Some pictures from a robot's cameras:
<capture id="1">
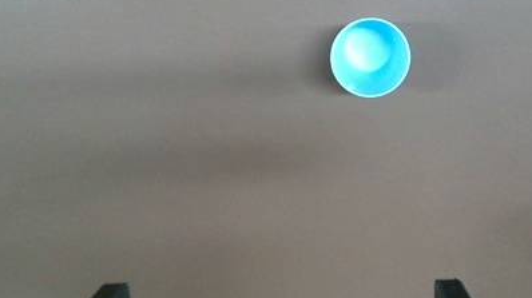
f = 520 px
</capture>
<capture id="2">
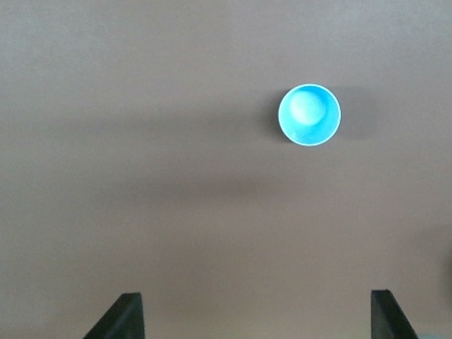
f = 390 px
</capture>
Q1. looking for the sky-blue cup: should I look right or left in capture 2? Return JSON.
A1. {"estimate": "right"}

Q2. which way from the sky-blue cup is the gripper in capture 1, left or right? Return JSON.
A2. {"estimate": "left"}

